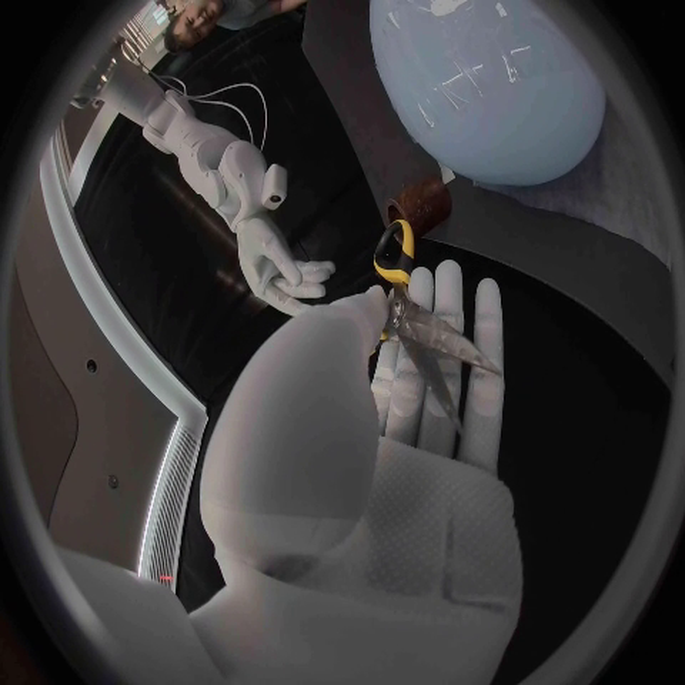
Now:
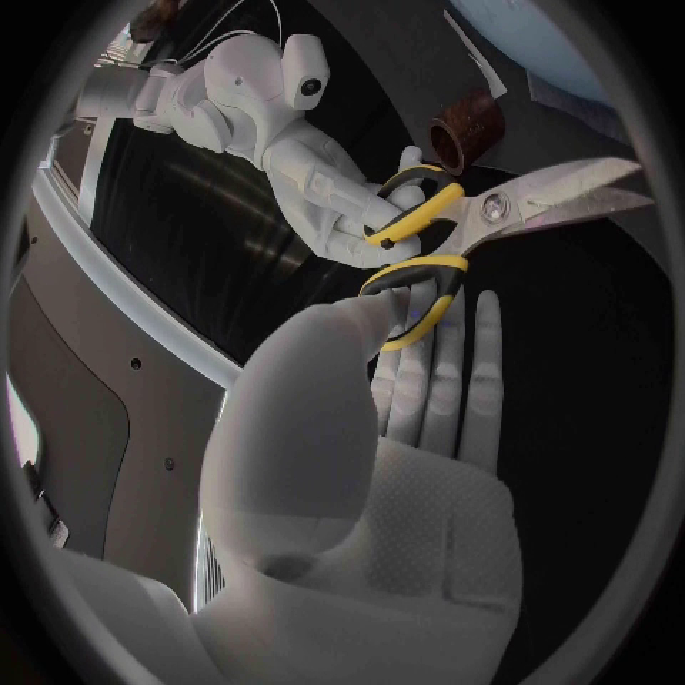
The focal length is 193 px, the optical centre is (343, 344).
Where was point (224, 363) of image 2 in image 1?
[179, 389]
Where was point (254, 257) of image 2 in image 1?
[225, 289]
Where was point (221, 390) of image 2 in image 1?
[172, 416]
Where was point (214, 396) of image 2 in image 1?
[165, 420]
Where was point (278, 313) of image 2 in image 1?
[239, 350]
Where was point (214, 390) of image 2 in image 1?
[165, 414]
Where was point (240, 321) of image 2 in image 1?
[200, 351]
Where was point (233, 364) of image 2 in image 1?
[188, 392]
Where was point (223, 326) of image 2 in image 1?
[183, 351]
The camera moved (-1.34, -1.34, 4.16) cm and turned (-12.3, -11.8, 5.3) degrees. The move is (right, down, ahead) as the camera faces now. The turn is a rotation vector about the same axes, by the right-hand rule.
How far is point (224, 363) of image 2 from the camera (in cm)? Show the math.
In image 1: (179, 389)
Lens distortion: too large to triangulate
Depth by eye ≈ 129.3 cm
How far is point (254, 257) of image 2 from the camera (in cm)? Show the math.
In image 1: (225, 289)
Lens distortion: too large to triangulate
Depth by eye ≈ 111.0 cm
